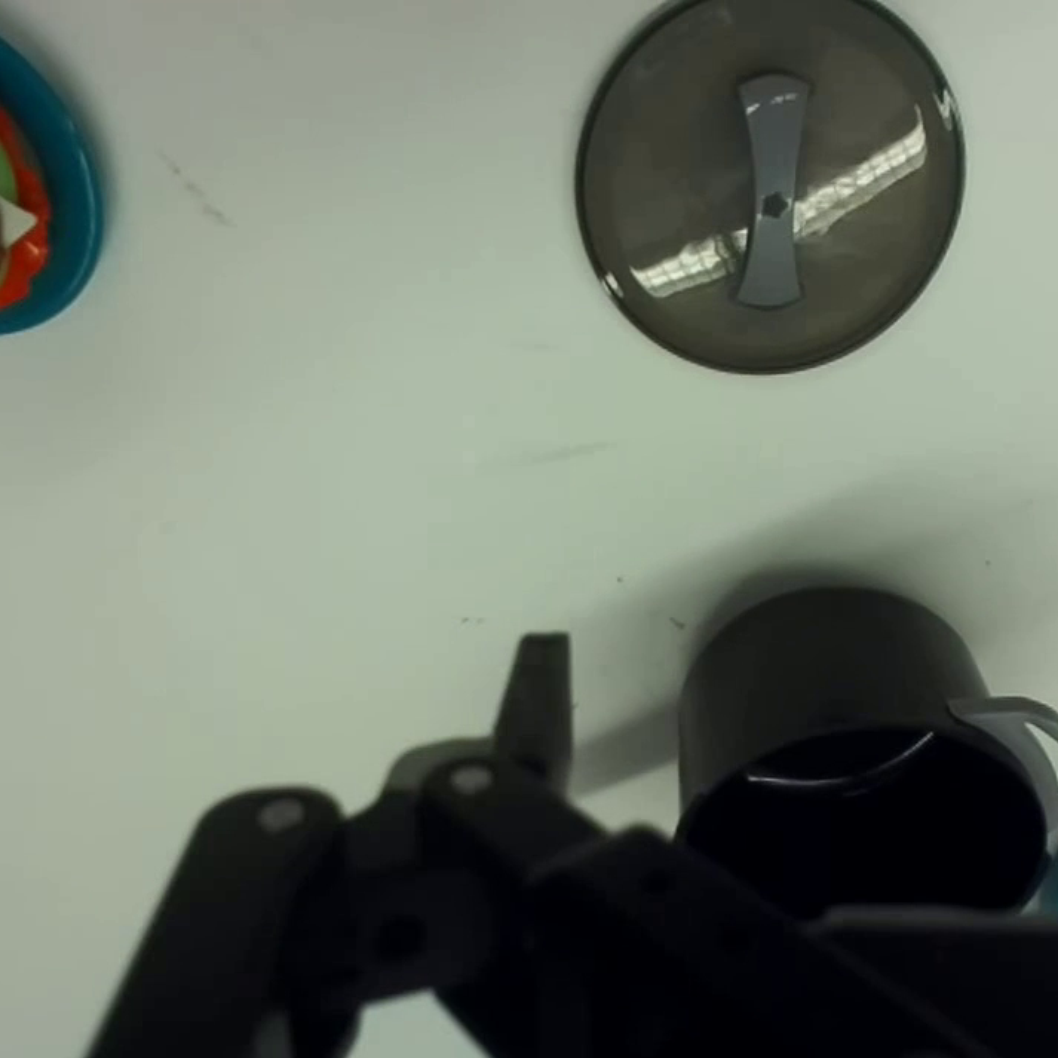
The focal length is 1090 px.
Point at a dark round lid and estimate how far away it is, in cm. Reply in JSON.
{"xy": [769, 183], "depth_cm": 31.5}
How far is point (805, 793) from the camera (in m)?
0.41
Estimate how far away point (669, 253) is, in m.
0.33
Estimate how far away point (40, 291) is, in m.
0.33
